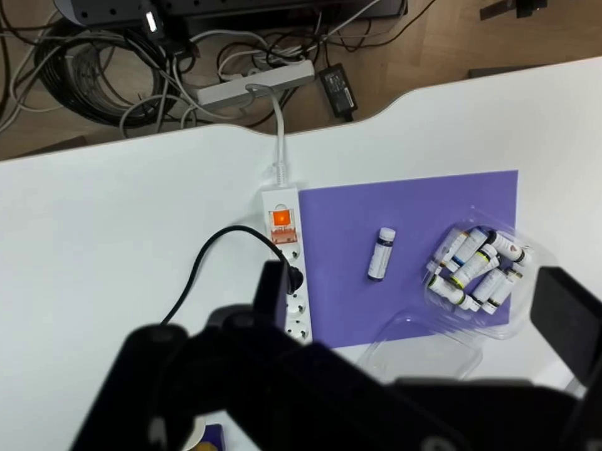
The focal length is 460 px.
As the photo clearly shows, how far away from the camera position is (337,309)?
695 mm

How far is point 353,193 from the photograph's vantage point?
64.4 centimetres

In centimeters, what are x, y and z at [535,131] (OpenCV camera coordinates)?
(33.8, -13.6, 64.7)

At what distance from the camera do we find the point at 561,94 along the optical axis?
2.086ft

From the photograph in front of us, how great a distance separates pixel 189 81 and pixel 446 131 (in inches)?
42.62

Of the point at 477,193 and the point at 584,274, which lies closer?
the point at 477,193

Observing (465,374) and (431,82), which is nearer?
(465,374)

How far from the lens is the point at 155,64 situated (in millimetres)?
1441

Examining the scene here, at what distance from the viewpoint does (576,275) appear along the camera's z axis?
0.727m

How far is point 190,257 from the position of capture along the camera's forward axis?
0.647m

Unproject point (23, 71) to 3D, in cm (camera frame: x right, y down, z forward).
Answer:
(-85.7, -47.9, 148.0)

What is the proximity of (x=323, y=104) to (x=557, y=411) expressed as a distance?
1.507m

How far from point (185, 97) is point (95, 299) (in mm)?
978

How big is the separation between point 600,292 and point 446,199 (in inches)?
13.15

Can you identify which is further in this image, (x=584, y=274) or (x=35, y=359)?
(x=584, y=274)

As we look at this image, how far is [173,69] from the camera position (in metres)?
1.427

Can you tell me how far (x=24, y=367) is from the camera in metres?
0.668

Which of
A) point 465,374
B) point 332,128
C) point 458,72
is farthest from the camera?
point 458,72

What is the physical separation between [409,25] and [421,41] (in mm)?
64

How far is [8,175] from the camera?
58.9 cm

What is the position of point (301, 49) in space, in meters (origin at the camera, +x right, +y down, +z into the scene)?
(0.004, -0.568, 1.485)

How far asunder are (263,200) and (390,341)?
313mm

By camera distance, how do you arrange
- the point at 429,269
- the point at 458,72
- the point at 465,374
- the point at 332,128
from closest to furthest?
the point at 332,128 < the point at 429,269 < the point at 465,374 < the point at 458,72
